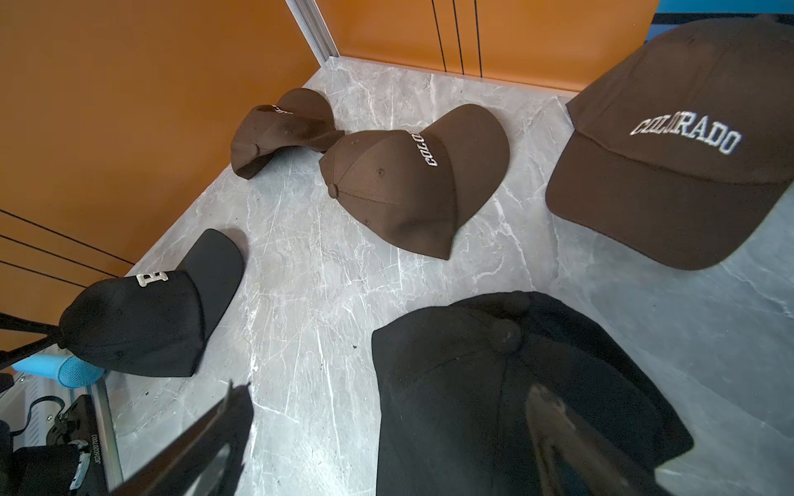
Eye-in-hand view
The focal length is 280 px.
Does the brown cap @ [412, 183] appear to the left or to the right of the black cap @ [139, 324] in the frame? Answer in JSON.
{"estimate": "right"}
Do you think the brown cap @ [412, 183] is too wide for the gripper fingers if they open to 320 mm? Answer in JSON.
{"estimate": false}
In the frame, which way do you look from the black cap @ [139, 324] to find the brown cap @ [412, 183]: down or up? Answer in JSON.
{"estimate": "up"}
